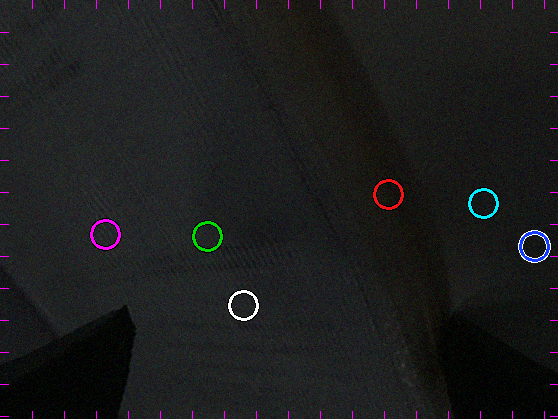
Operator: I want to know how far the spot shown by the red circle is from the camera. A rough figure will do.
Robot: 5 inches
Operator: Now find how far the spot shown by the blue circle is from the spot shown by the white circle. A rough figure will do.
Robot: 4 inches
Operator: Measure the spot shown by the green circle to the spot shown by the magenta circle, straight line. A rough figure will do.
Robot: 2 inches
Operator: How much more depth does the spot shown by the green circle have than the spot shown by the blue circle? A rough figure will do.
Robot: 2 inches
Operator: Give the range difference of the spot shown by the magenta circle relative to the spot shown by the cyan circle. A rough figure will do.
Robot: 3 inches
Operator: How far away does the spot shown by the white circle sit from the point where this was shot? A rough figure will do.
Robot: 7 inches
